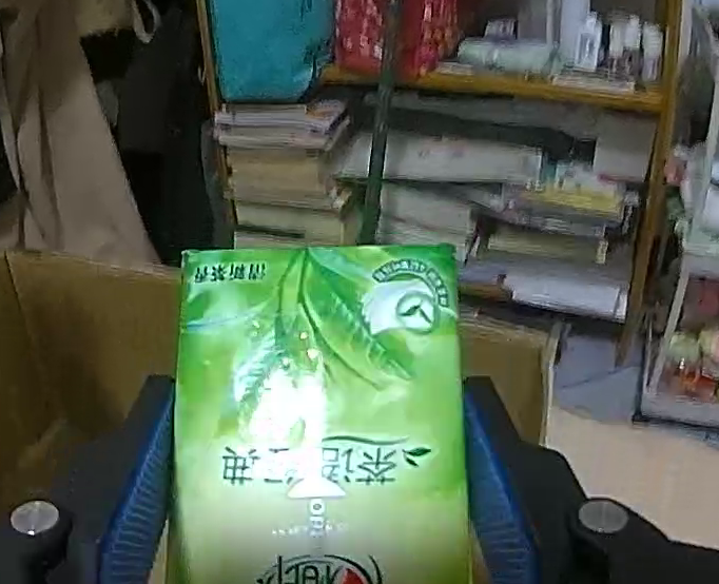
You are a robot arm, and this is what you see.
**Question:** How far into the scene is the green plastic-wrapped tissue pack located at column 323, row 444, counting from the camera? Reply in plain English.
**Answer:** The distance between the lens and the green plastic-wrapped tissue pack located at column 323, row 444 is 105 millimetres.

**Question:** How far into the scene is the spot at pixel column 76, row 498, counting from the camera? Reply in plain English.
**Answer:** The distance between the lens and the spot at pixel column 76, row 498 is 79 millimetres.

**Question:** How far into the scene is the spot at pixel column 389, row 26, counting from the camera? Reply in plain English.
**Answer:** The distance between the lens and the spot at pixel column 389, row 26 is 760 millimetres.

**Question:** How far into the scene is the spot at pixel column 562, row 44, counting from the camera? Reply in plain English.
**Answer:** The distance between the lens and the spot at pixel column 562, row 44 is 838 millimetres.

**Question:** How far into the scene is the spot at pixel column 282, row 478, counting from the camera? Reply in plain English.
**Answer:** The distance between the lens and the spot at pixel column 282, row 478 is 103 millimetres.

